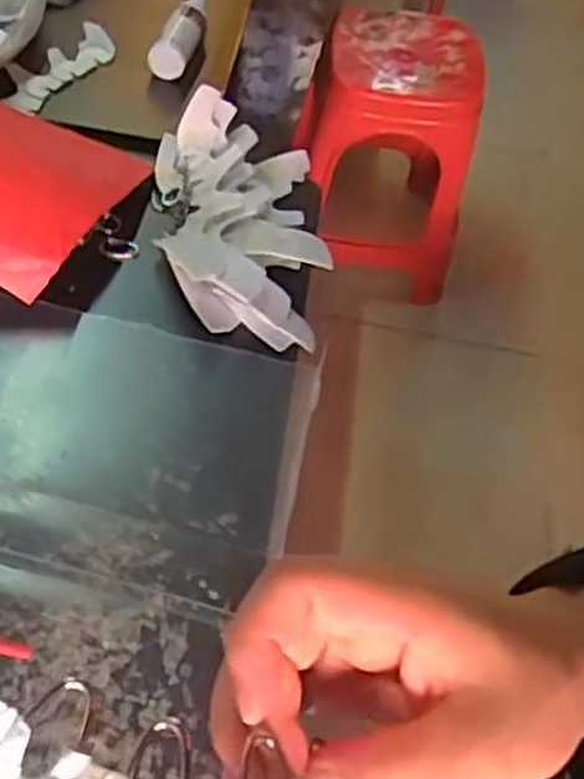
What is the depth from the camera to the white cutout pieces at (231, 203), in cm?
75.0
